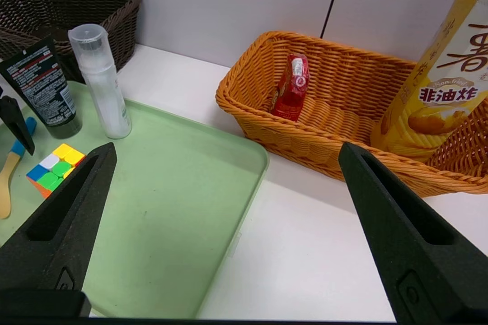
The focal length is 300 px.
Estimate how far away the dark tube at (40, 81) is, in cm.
36.0
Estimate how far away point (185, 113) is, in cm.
46.5
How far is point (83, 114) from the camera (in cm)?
46.8
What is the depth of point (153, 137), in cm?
43.1
